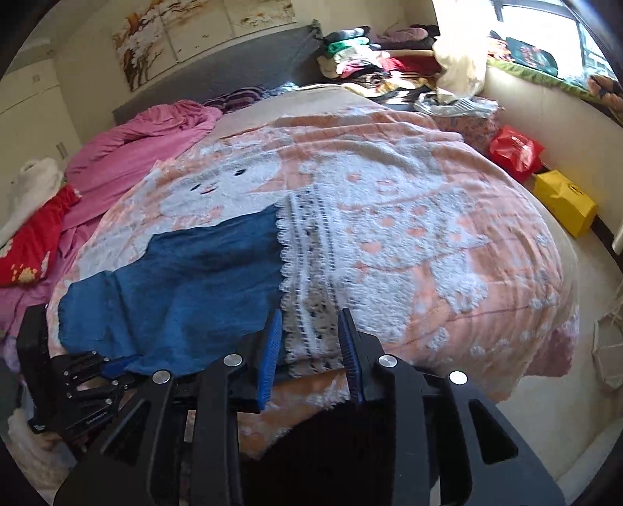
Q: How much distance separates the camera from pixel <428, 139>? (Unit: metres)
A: 0.370
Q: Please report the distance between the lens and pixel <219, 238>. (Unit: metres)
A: 0.286
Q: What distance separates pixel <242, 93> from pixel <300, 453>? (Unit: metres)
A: 2.074
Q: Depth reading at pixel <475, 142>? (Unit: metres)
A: 1.043
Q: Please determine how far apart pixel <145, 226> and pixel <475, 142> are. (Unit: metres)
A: 1.597
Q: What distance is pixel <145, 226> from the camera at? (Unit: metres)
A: 0.431
